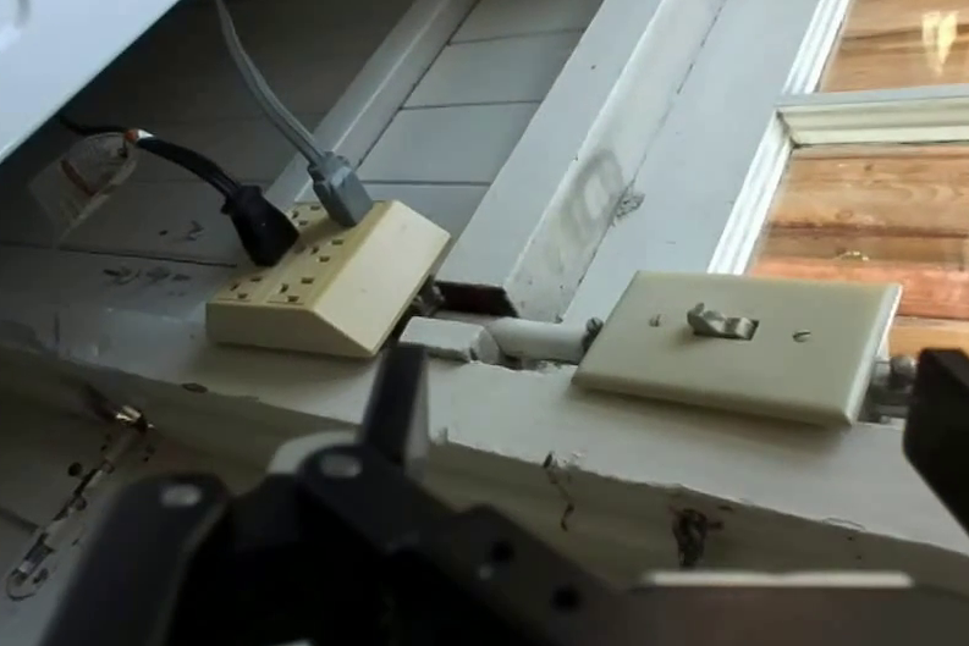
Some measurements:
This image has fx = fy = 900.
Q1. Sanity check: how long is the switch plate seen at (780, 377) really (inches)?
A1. 4.3 in

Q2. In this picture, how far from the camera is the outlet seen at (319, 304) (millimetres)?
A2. 418 mm

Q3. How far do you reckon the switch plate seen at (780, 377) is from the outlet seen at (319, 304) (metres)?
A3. 0.211 m

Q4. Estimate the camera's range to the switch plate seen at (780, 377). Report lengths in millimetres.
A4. 316 mm

